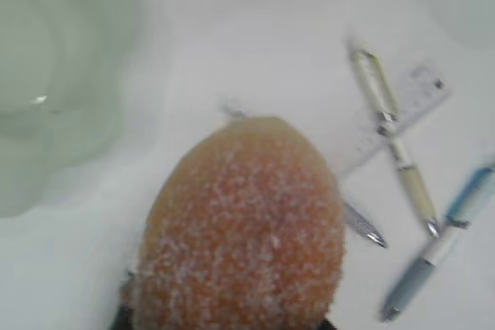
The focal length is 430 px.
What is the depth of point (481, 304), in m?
0.32
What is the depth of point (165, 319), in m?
0.07
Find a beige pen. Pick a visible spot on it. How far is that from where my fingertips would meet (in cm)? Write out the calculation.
Where the fingertips would meet: pixel (221, 310), depth ≈ 12.0 cm
Beige pen: pixel (379, 95), depth ≈ 30.0 cm
Forward = object depth - fingertip depth = 30.0 - 12.0 = 18.0 cm
Right of the fingertips ≈ 11.1 cm
Down from the fingertips ≈ -10.1 cm
Distance = √(forward² + right² + down²) = √(18.0² + 11.1² + (-10.1)²) = 23.4 cm
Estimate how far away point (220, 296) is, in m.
0.07
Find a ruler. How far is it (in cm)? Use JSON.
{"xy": [421, 89], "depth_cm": 30.7}
